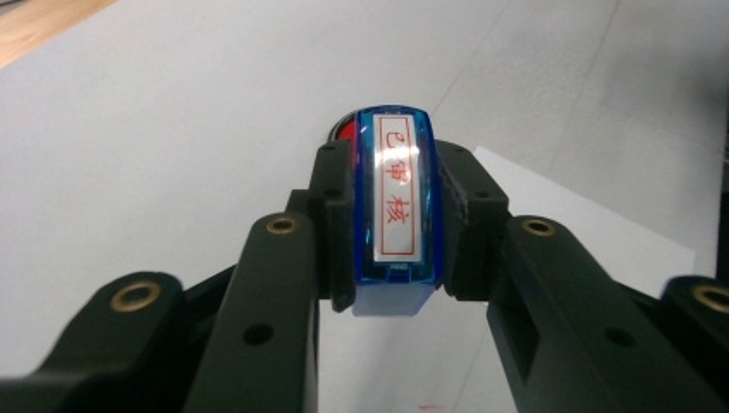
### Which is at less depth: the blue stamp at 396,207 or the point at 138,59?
blue stamp at 396,207

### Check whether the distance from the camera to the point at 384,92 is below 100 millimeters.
no

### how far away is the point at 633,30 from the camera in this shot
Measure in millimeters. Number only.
346

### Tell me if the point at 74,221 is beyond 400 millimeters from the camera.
no

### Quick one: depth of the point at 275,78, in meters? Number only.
0.290

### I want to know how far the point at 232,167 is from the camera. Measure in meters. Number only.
0.245

